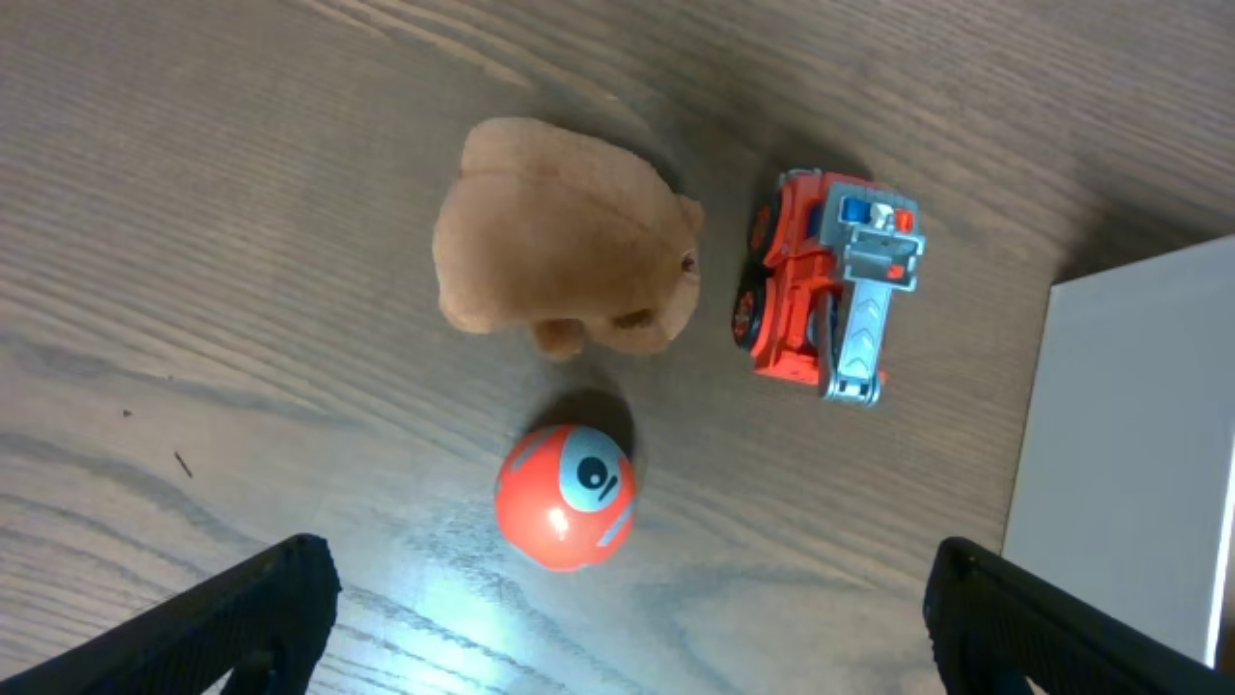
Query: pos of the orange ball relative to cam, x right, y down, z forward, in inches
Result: (-0.8, 2.2, 9.2)
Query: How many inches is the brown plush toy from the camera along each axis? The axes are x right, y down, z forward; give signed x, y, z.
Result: (-0.7, -1.6, 8.4)
